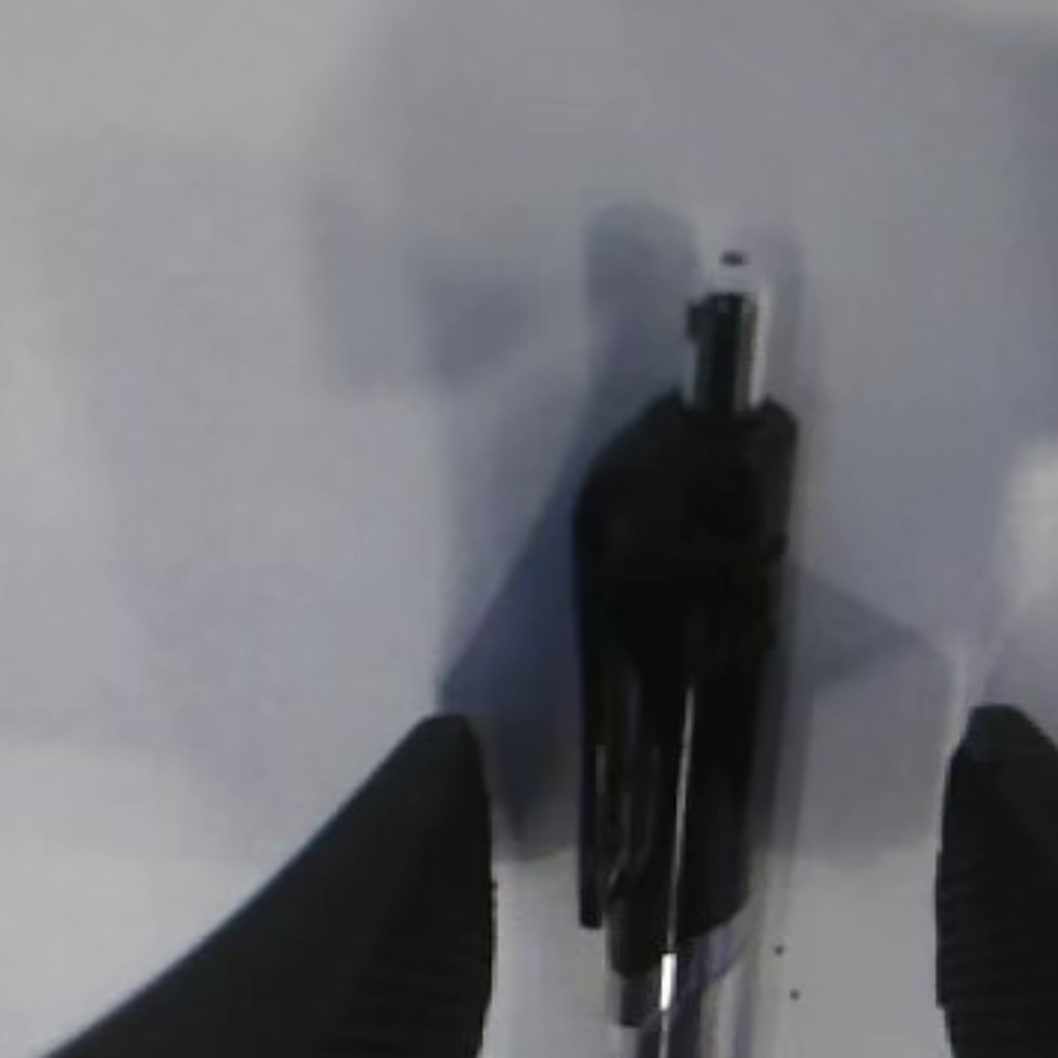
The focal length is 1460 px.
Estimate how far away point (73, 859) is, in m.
0.124
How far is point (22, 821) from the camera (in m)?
0.123
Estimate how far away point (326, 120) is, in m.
0.098
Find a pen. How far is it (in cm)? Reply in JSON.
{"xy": [680, 514], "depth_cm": 10.2}
